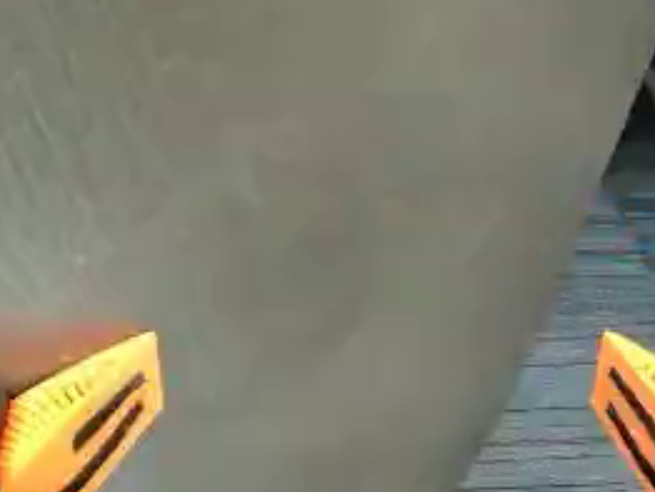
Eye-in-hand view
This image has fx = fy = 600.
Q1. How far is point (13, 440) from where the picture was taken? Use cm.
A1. ~13.5 cm

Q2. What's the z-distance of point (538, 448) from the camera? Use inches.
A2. ~39.2 in

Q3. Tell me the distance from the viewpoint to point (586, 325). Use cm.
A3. ~114.4 cm

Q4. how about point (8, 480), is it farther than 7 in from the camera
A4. nope

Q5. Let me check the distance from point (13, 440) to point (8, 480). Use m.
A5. ~0.010 m

